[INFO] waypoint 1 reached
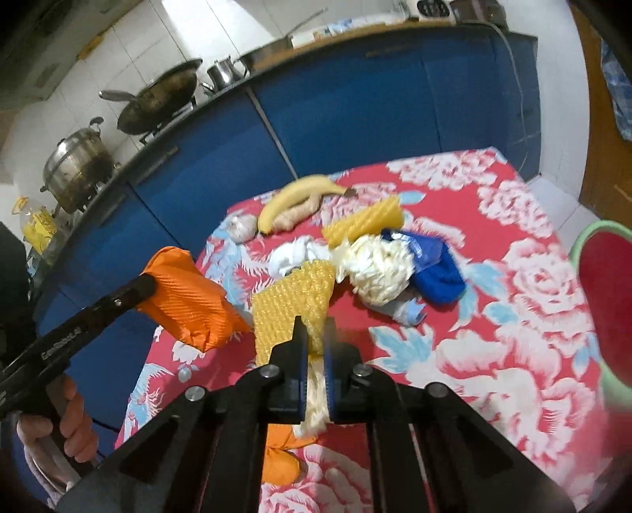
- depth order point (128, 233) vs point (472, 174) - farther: point (128, 233)
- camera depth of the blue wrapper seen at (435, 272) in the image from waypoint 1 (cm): 18.5
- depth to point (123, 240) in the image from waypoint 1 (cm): 54.7
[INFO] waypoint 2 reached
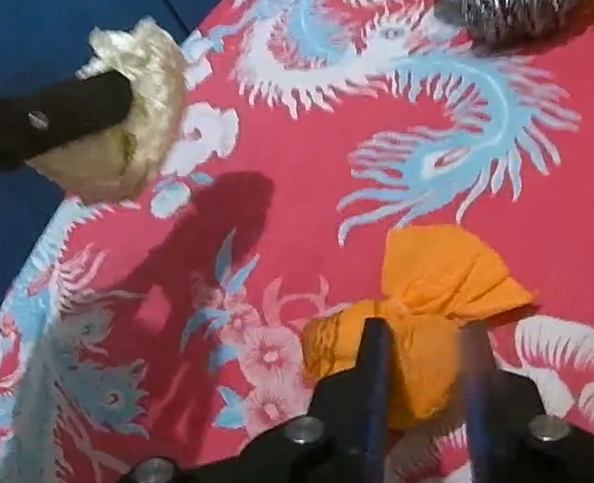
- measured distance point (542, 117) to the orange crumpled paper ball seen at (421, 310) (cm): 9.7
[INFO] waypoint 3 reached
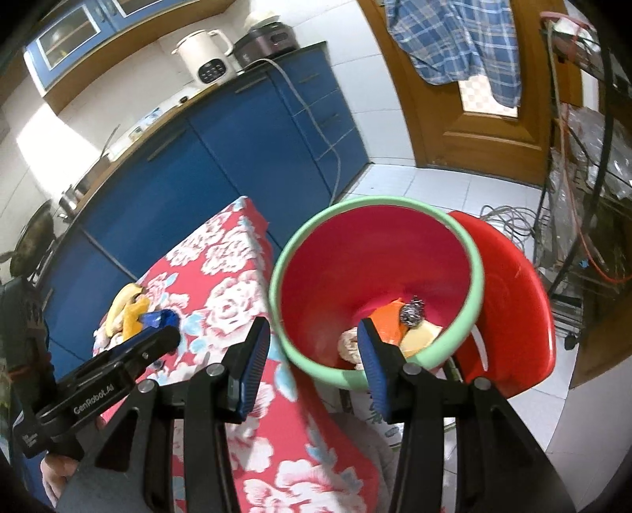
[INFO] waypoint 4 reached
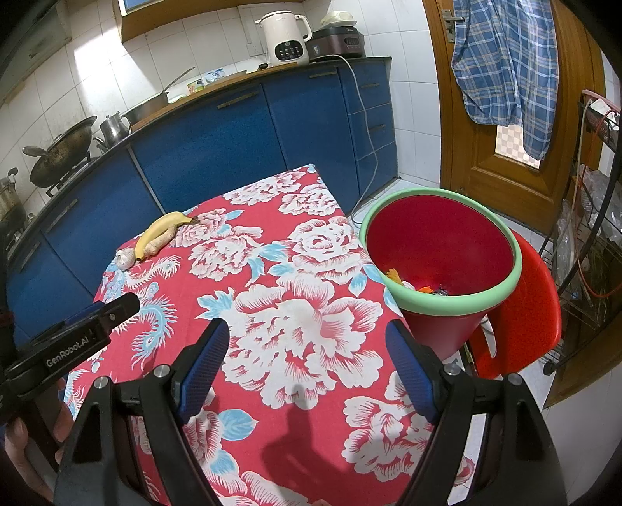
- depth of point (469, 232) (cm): 35.6
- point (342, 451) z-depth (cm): 13.7
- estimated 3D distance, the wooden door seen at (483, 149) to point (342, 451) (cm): 129.0
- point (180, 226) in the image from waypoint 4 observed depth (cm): 46.0
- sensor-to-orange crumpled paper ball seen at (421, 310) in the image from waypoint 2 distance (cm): 13.8
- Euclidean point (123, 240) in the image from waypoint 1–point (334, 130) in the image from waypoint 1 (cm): 66.8
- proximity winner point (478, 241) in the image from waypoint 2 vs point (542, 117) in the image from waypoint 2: point (478, 241) in the image from waypoint 2
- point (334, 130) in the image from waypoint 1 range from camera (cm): 54.7
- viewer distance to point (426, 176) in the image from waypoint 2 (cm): 18.4
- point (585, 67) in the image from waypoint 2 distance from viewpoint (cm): 17.6
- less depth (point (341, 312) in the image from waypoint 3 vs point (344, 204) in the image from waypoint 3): point (344, 204) in the image from waypoint 3
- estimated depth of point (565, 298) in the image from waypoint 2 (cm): 13.3
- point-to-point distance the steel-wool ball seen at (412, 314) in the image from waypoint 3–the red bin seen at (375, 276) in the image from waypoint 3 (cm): 9.6
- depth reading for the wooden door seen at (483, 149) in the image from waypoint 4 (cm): 85.3
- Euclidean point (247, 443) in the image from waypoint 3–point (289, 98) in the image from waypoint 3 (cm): 107.0
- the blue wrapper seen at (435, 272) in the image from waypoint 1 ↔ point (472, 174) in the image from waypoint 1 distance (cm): 21.3
